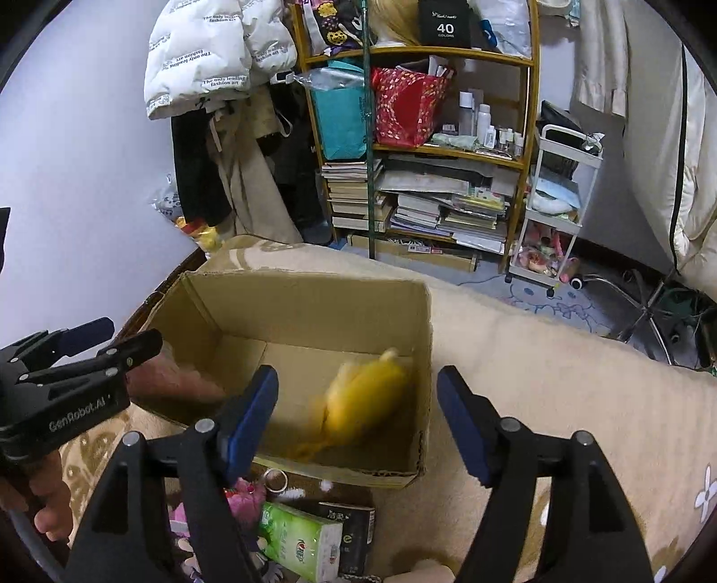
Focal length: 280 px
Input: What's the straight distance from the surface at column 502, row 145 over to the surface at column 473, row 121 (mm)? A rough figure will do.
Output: It comes to 115 mm.
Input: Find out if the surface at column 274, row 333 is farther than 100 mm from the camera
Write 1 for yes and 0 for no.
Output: 1
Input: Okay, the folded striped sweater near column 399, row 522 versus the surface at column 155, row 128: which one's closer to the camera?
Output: I don't see the folded striped sweater anywhere in the frame.
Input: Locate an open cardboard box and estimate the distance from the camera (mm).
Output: column 313, row 300, 243 mm
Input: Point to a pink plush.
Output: column 244, row 495
